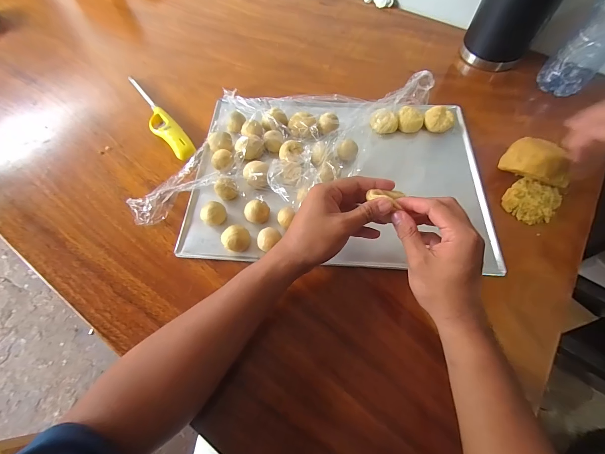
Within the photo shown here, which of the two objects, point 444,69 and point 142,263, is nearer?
point 142,263

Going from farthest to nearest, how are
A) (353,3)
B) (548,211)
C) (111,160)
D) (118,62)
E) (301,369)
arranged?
1. (353,3)
2. (118,62)
3. (111,160)
4. (548,211)
5. (301,369)

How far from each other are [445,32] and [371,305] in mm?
681

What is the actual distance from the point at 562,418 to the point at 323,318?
1.138 meters

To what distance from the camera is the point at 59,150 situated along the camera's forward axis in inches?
19.19

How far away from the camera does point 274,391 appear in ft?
1.046

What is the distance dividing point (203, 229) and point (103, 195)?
0.594ft

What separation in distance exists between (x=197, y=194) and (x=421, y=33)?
0.635 meters

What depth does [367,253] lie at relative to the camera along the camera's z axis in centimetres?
41.8

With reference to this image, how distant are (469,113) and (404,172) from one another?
21.2 cm

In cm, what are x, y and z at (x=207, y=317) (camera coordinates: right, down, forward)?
(-9.7, 9.2, 28.4)

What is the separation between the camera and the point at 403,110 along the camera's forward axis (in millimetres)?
508

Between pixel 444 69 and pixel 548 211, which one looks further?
pixel 444 69

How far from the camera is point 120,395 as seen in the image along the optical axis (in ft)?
0.807

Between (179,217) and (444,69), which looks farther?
(444,69)

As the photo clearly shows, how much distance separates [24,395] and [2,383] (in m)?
0.120

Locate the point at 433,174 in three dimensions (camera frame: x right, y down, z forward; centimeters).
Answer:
(21.6, -8.7, 47.0)

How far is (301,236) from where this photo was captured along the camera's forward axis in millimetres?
303

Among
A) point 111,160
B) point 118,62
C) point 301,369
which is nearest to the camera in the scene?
point 301,369

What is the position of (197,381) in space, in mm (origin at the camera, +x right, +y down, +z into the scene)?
(-106, 157, 280)

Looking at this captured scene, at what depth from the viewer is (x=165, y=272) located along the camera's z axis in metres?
0.385

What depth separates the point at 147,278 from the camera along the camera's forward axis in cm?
38.1

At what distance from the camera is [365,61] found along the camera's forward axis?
0.620 metres
